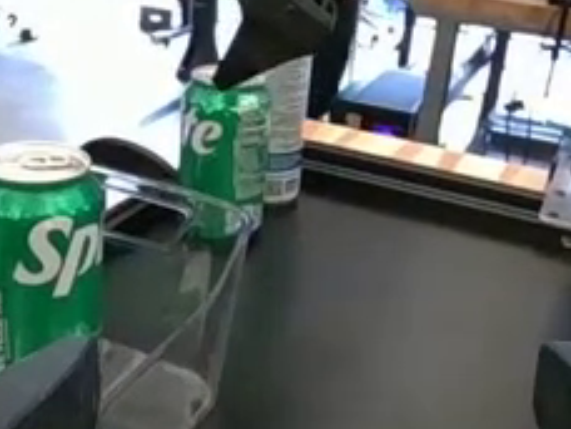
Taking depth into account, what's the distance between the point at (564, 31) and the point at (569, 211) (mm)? Estimated: 1248 millimetres.
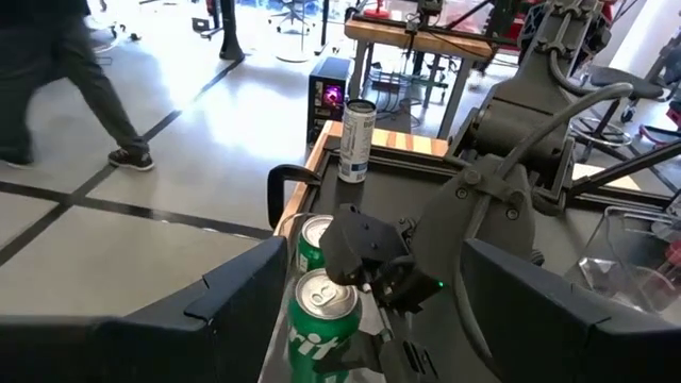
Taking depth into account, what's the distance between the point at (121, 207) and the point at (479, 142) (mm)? Estimated: 1890 millimetres.
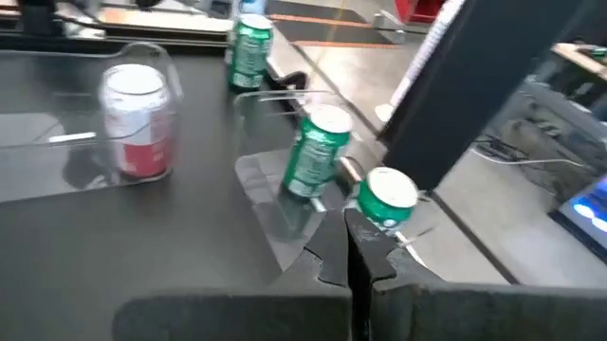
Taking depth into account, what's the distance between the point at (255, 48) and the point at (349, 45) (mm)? Estimated: 2810 millimetres.
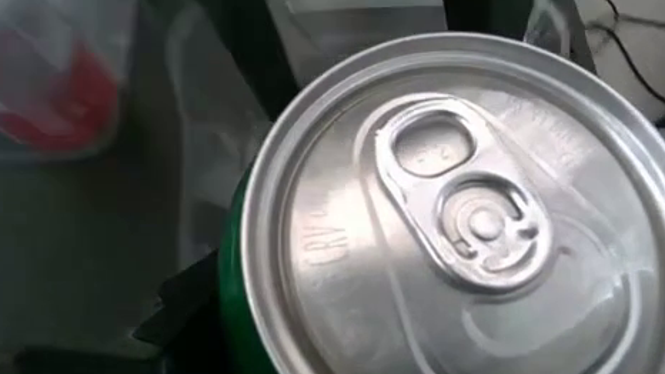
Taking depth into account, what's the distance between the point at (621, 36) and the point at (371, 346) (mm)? Estimated: 1562 millimetres.
